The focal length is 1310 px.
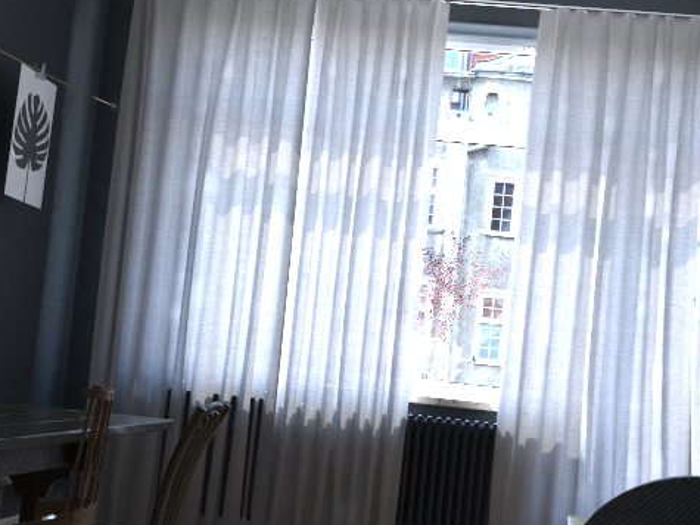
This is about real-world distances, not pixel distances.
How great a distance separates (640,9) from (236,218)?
2.26 meters

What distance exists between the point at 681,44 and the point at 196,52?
7.82 feet

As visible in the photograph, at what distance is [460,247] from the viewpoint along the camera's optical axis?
6.72 m

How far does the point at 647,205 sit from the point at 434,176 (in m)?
1.15

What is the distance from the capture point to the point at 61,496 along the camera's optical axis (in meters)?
6.70

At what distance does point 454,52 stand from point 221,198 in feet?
4.73

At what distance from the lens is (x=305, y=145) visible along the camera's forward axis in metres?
6.48

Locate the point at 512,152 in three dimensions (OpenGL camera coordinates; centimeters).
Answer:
(84, 57, -672)

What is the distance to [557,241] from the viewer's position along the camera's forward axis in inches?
245

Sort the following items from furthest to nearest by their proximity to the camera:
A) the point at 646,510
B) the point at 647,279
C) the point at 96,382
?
the point at 96,382 > the point at 647,279 > the point at 646,510

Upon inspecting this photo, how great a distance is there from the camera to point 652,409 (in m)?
6.06

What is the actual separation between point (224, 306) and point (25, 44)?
1550 mm

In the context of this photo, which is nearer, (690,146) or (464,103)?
(690,146)

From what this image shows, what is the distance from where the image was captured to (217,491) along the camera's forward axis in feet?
21.0

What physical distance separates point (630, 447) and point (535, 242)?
107cm

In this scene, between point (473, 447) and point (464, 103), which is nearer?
point (473, 447)

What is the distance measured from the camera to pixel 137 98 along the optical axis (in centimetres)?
663

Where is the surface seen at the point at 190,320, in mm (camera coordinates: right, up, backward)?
(-788, -291, -6536)

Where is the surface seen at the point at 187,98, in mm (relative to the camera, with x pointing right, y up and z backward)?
(-803, 816, -6585)

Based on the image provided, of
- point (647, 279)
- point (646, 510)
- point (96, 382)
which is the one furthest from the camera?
point (96, 382)

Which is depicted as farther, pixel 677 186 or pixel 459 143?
pixel 459 143

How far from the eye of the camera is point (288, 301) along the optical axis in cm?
642

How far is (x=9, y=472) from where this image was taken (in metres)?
3.65
